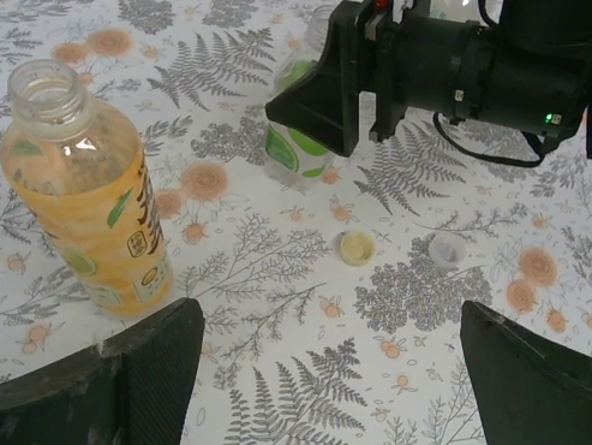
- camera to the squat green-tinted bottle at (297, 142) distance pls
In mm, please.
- Close to 393 millimeters.
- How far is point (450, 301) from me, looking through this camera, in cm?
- Maybe 40.7 centimeters.
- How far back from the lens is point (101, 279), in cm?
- Somewhere near 29.4 centimeters.
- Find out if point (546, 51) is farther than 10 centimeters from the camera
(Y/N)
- Y
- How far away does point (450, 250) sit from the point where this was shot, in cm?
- 43.4 centimeters.
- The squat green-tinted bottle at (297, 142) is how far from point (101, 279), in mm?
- Best guess: 186 millimeters.
